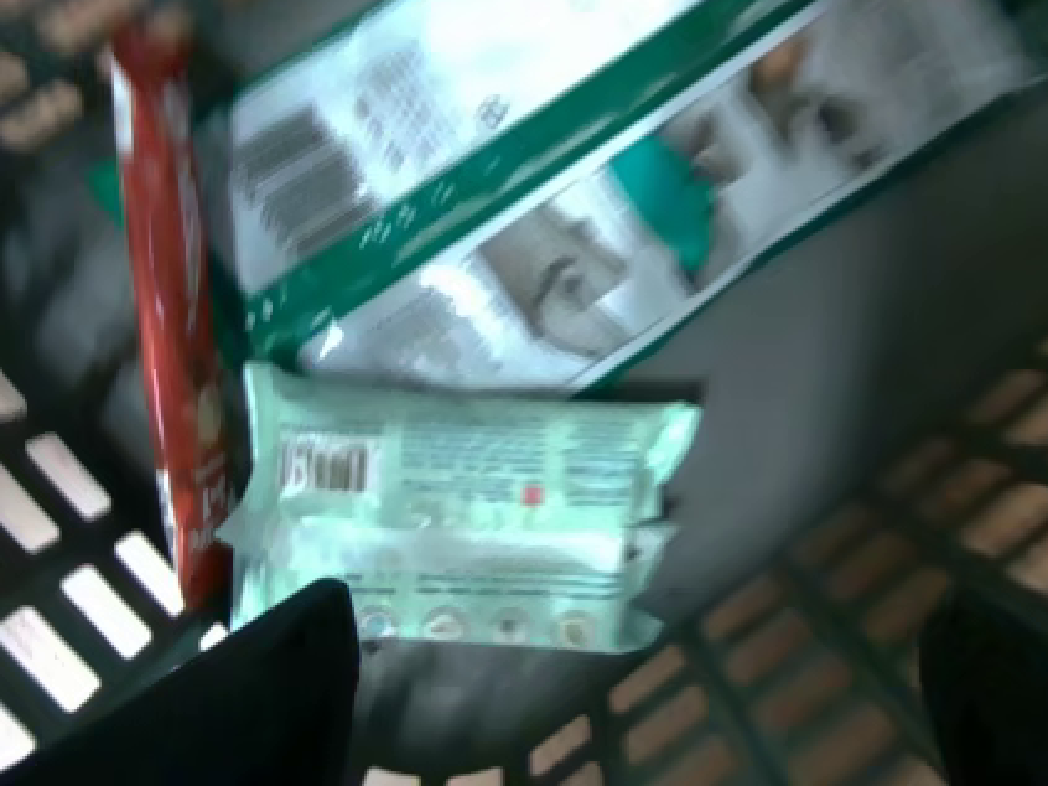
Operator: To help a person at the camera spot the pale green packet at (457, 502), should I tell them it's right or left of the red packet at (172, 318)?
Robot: right
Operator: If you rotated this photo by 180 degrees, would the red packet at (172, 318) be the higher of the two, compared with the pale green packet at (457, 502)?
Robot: no
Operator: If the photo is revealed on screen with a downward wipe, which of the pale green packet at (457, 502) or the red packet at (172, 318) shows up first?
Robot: the red packet
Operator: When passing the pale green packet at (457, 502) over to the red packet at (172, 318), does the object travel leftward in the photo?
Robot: yes
